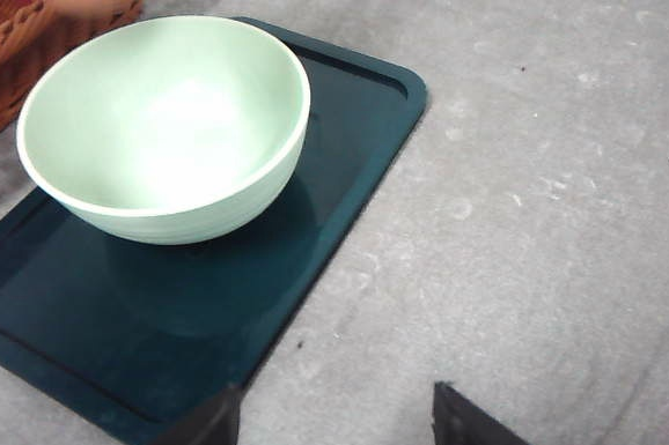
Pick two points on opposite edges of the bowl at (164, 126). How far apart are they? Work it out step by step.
Physical size ≈ 12.6 cm
Opposite edges: (16, 130), (306, 130)
Size in the image = 306 - 16 = 290 px
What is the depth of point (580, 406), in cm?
22.9
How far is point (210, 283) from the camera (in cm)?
25.9
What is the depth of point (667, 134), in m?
0.31
